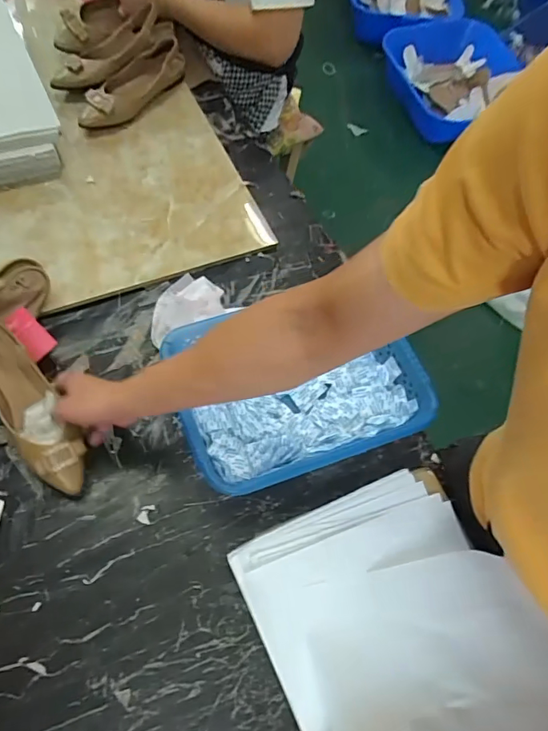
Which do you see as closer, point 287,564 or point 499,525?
point 499,525

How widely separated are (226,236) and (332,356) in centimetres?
45.4

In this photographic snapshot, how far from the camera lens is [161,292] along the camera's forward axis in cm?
74.3

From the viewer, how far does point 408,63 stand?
2256 millimetres

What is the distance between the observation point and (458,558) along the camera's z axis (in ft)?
1.824

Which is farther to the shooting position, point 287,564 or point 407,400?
point 407,400

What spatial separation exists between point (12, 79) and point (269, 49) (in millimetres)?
645

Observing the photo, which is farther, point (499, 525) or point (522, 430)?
point (499, 525)

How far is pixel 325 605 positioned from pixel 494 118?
498 millimetres

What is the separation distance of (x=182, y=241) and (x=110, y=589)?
1.792 feet

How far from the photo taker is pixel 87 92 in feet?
2.802

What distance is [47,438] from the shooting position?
0.551 m

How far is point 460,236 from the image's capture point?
0.276 meters

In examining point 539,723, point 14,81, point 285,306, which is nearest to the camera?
point 285,306

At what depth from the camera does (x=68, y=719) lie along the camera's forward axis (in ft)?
1.511

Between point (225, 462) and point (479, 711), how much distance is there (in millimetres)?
374

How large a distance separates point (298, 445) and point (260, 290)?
0.284 m

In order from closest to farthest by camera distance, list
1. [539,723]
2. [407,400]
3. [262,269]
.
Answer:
1. [539,723]
2. [407,400]
3. [262,269]

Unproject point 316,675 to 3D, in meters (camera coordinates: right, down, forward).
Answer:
(0.042, 0.354, 0.498)

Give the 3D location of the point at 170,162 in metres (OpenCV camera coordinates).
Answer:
(-0.201, -0.362, 0.852)

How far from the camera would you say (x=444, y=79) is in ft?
7.579

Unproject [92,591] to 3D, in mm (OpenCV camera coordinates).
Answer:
(-234, 290, 524)

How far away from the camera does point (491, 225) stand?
260mm
